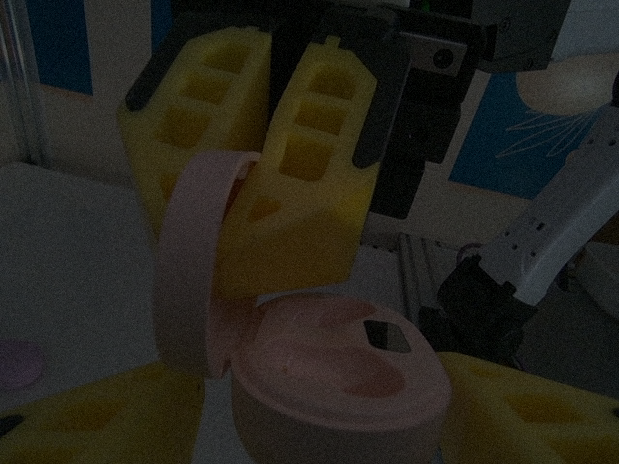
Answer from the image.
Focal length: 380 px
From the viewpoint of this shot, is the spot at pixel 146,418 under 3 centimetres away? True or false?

false

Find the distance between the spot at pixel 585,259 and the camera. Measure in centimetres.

Measured from the camera, the spot at pixel 585,259 is 67.2 centimetres away.

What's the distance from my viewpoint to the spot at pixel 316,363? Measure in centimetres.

The distance between the camera and the spot at pixel 316,363 comes out to 7.1 centimetres.

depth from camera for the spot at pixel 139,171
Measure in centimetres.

The spot at pixel 139,171 has a depth from the camera of 7.4 centimetres.

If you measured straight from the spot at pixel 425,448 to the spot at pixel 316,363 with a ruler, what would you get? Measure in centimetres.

The segment joining the spot at pixel 425,448 and the spot at pixel 316,363 has a length of 2.2 centimetres.

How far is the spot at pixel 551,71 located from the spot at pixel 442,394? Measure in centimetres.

The distance separating the spot at pixel 551,71 and the spot at pixel 442,394 is roughly 66.1 centimetres.

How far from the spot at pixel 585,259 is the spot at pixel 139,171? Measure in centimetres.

The 3D distance between the spot at pixel 139,171 and the spot at pixel 585,259 comes to 79.8 centimetres.

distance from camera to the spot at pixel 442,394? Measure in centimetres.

The spot at pixel 442,394 is at a depth of 6.5 centimetres.

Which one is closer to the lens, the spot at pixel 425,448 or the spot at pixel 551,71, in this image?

Between the spot at pixel 425,448 and the spot at pixel 551,71, the lens is nearest to the spot at pixel 425,448.

